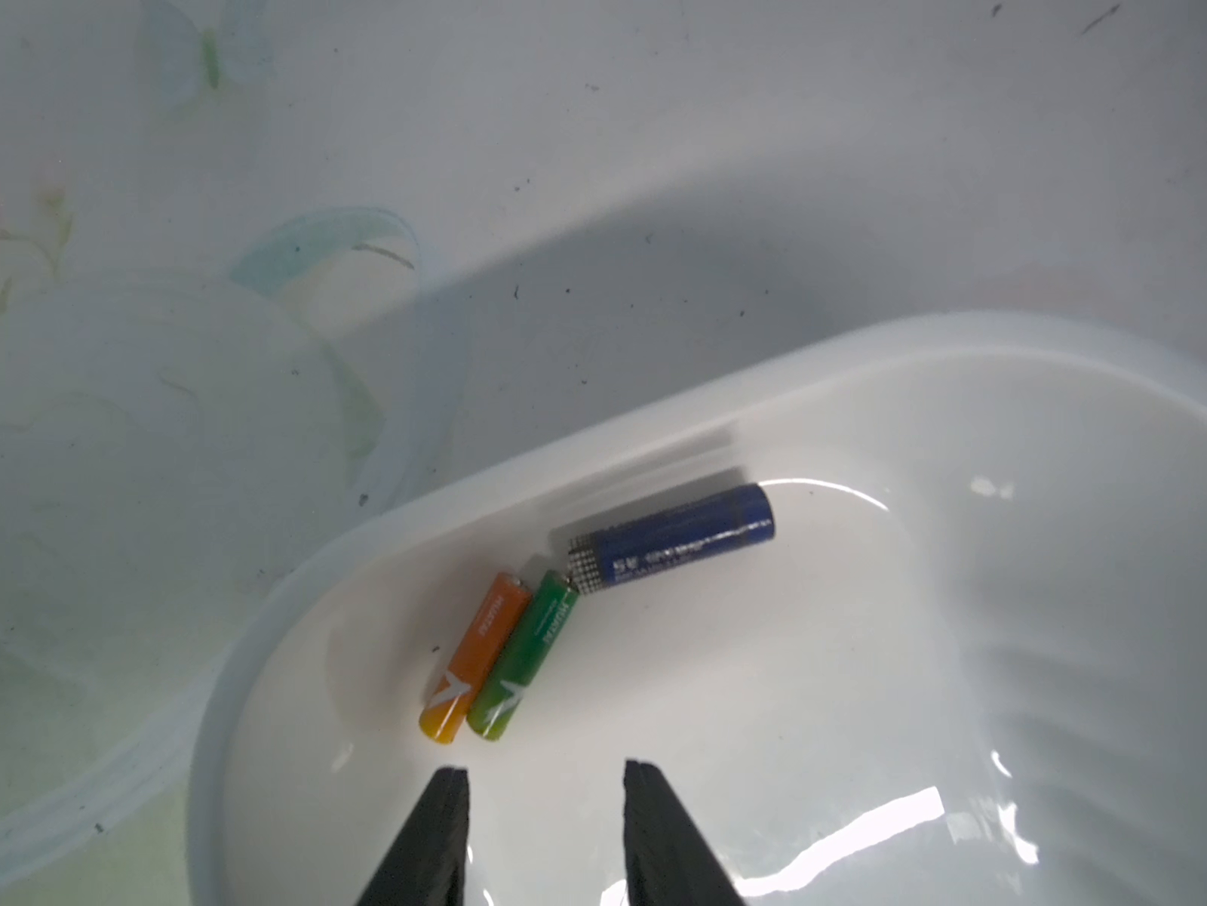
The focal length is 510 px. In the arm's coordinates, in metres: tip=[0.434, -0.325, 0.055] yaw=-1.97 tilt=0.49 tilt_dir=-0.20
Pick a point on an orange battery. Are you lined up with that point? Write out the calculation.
Orange battery: pixel (508, 596)
Where the gripper would land: (562, 688)
Offset right in the picture ≈ -0.013 m
Offset up in the picture ≈ 0.023 m
Picture right, in the arm's axes = (cos(yaw), sin(yaw)) = (cos(-1.97), sin(-1.97)) = (-0.389, -0.921)
Picture up, in the arm's axes = (-sin(yaw), cos(yaw)) = (0.921, -0.389)
Move = offset right × picture right + offset up × picture up = -0.013 × (-0.389, -0.921) + 0.023 × (0.921, -0.389) = (0.026, 0.003) m
Goal = tip + move = (0.434, -0.325) + (0.026, 0.003) = (0.460, -0.322) m
Length of the move = √(0.026² + 0.003²) = 0.026 m
Lined up (within 0.02 m)? 0.026 ≥ 0.02, so no
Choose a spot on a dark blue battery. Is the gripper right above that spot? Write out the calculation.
Dark blue battery: pixel (719, 523)
Where the gripper would land: (562, 688)
Offset right in the picture ≈ 0.037 m
Offset up in the picture ≈ 0.041 m
Picture right, in the arm's axes = (cos(yaw), sin(yaw)) = (cos(-1.97), sin(-1.97)) = (-0.389, -0.921)
Picture up, in the arm's axes = (-sin(yaw), cos(yaw)) = (0.921, -0.389)
Move = offset right × picture right + offset up × picture up = 0.037 × (-0.389, -0.921) + 0.041 × (0.921, -0.389) = (0.023, -0.050) m
Goal = tip + move = (0.434, -0.325) + (0.023, -0.050) = (0.457, -0.375) m
Length of the move = √(0.023² + (-0.050)²) = 0.055 m
Lined up (within 0.02 m)? 0.055 ≥ 0.02, so no
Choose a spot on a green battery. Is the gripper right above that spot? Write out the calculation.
Green battery: pixel (553, 602)
Where the gripper would land: (562, 688)
Offset right in the picture ≈ -0.001 m
Offset up in the picture ≈ 0.021 m
Picture right, in the arm's axes = (cos(yaw), sin(yaw)) = (cos(-1.97), sin(-1.97)) = (-0.389, -0.921)
Picture up, in the arm's axes = (-sin(yaw), cos(yaw)) = (0.921, -0.389)
Move = offset right × picture right + offset up × picture up = -0.001 × (-0.389, -0.921) + 0.021 × (0.921, -0.389) = (0.020, -0.007) m
Goal = tip + move = (0.434, -0.325) + (0.020, -0.007) = (0.454, -0.332) m
Length of the move = √(0.020² + (-0.007)²) = 0.021 m
Lined up (within 0.02 m)? 0.021 ≥ 0.02, so no
